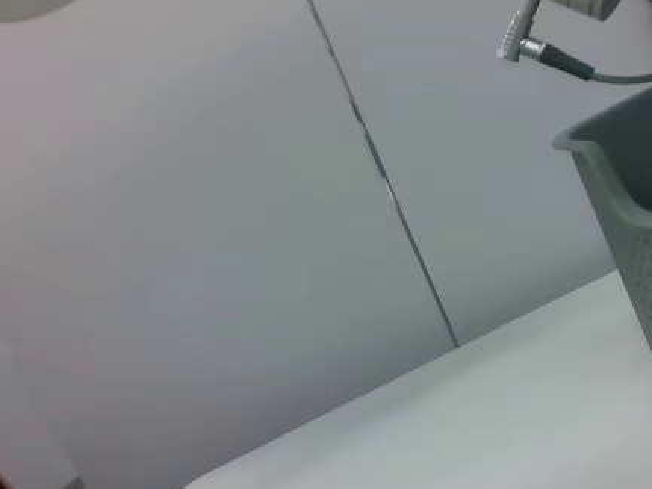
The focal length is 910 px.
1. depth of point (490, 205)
0.941 meters
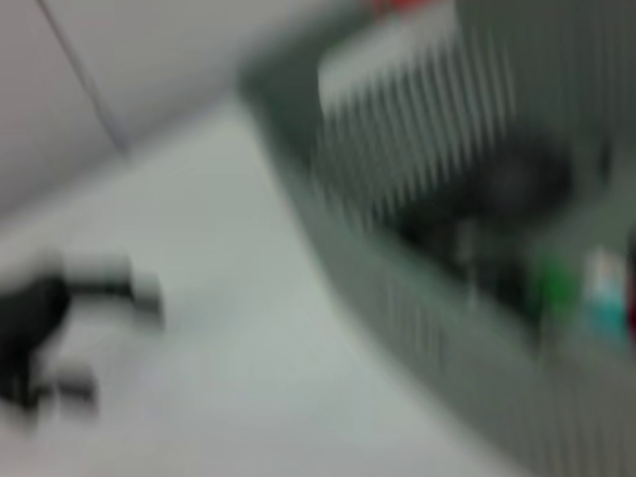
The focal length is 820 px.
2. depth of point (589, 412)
0.322 meters
